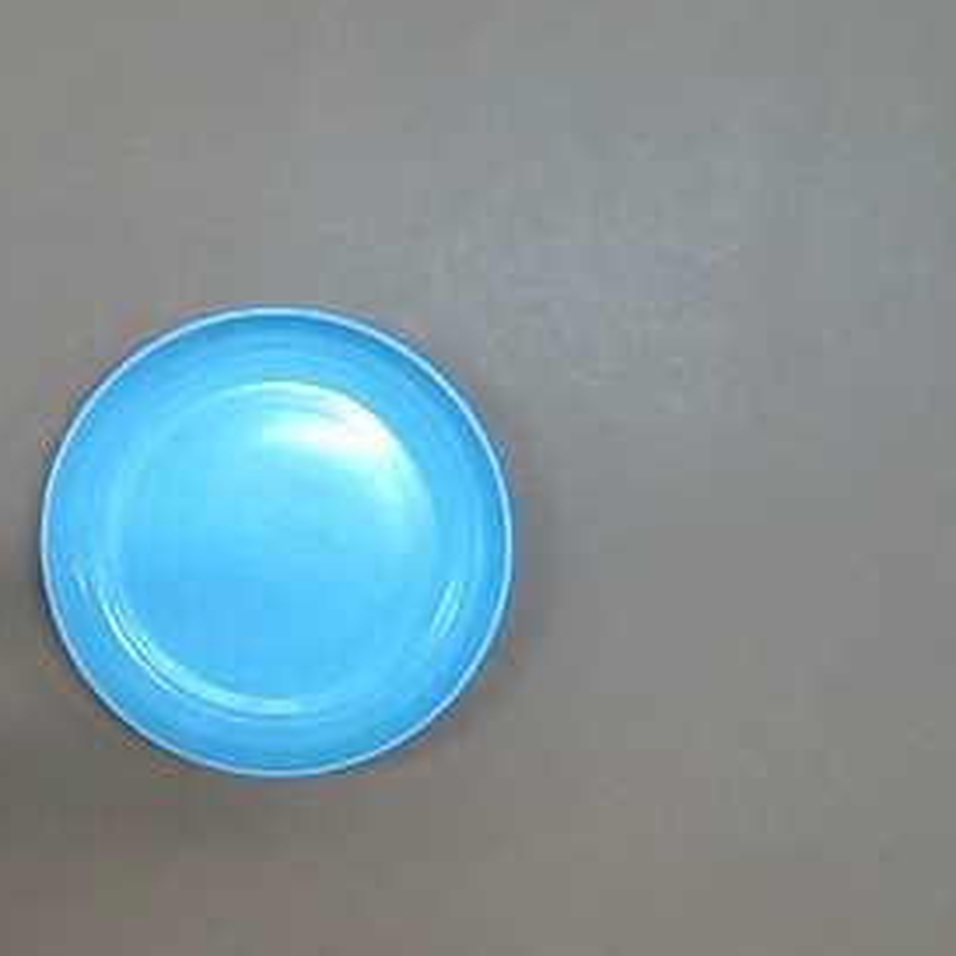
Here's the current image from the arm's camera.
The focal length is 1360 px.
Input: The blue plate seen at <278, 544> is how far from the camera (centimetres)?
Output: 58.5 cm
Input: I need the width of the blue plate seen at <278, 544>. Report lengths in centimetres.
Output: 19.8 cm
